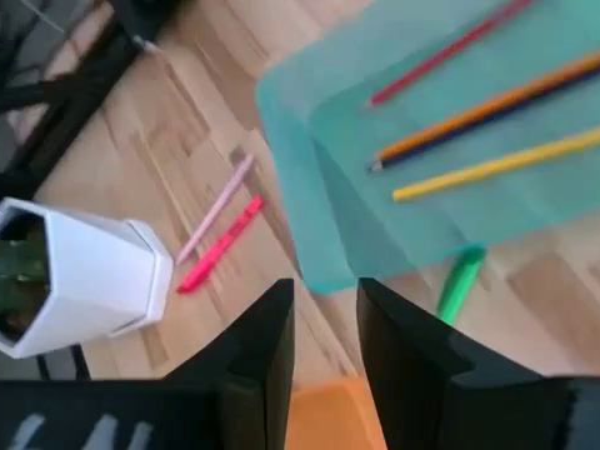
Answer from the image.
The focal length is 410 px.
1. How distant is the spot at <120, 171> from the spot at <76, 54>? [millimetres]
233
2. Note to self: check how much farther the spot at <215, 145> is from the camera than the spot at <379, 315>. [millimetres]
352
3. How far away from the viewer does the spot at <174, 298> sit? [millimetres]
441
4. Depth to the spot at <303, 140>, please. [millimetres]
374
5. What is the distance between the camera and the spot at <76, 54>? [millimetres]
601
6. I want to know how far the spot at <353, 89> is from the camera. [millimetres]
365
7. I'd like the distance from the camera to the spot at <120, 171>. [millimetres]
516
